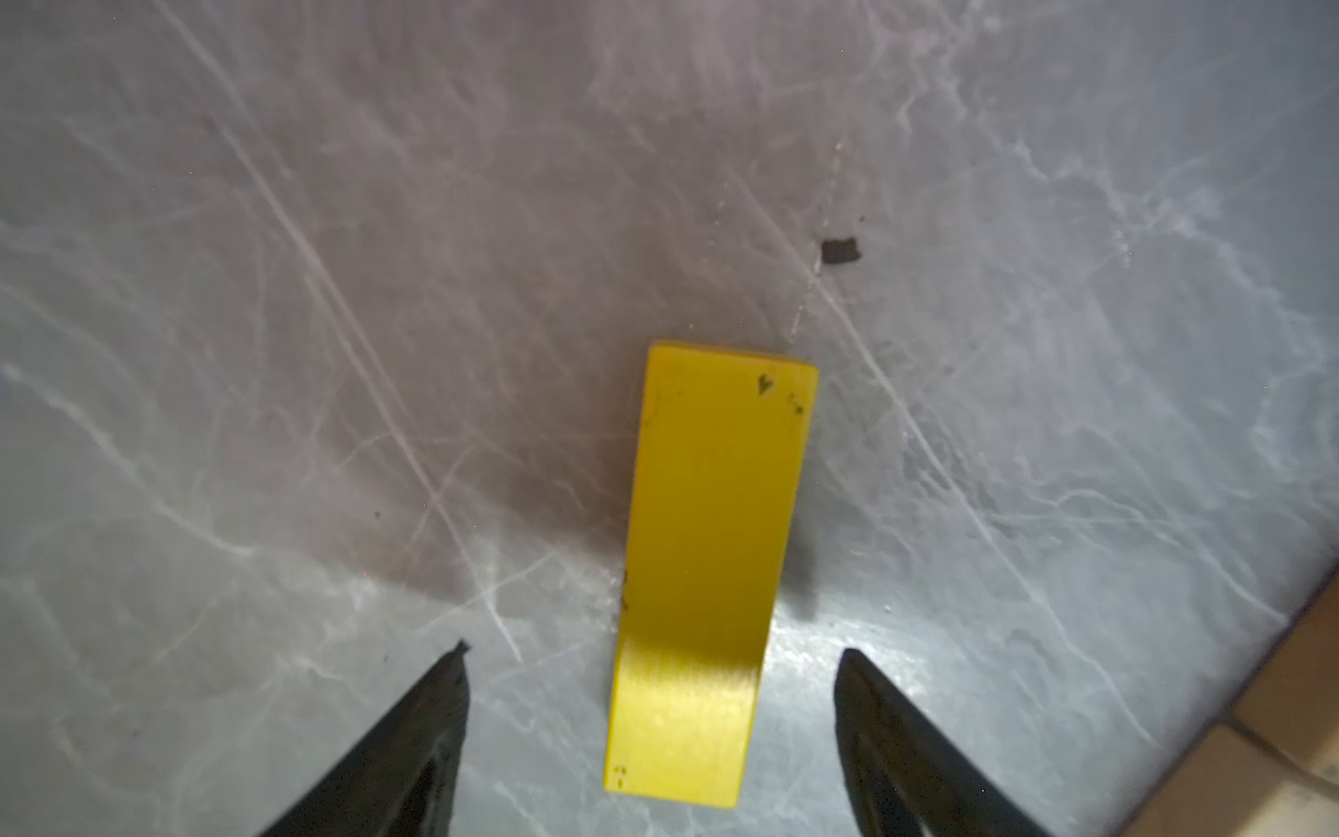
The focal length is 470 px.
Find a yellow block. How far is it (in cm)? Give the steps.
Position in the image: (713, 552)
Endpoints: (671, 799), (735, 350)
Size in pixels = √((735 − 671)² + (799 − 350)²) = 454 px
Physical size ≈ 9.0 cm
Depth = focal length × physical size / size in pixels = 470 × 9.0 / 454 = 9.3 cm
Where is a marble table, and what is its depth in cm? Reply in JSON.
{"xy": [291, 291], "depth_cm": 9.4}
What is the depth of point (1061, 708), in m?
0.107
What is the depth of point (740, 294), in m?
0.091
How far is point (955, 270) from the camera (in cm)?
8.8
